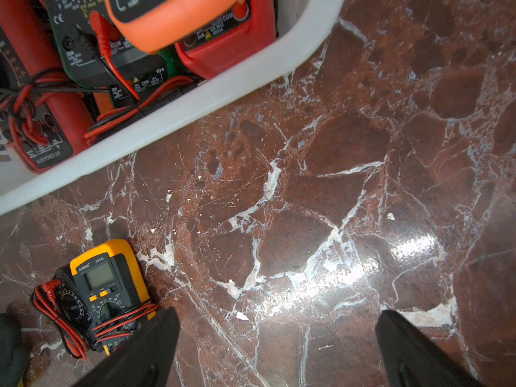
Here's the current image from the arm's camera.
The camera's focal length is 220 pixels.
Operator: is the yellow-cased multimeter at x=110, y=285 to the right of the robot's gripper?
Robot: Nope
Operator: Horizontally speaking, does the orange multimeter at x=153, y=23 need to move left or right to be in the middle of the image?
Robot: Right
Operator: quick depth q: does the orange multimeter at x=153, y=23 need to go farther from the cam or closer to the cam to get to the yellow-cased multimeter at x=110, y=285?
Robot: Farther
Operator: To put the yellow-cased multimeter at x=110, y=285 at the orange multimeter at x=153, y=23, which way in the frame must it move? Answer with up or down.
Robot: Up
